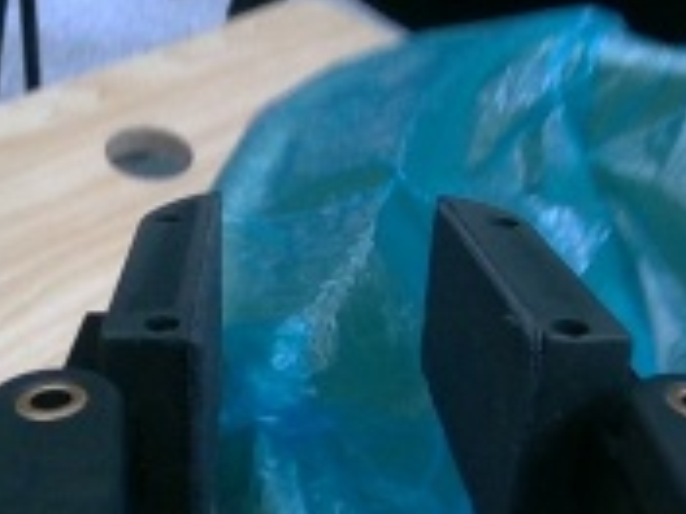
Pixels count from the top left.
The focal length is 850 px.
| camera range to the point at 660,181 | 19.8 cm. |
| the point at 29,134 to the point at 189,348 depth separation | 38.6 cm. |
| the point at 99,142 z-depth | 46.9 cm. |
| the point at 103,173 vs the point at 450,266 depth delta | 35.0 cm. |
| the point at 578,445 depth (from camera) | 8.0 cm. |
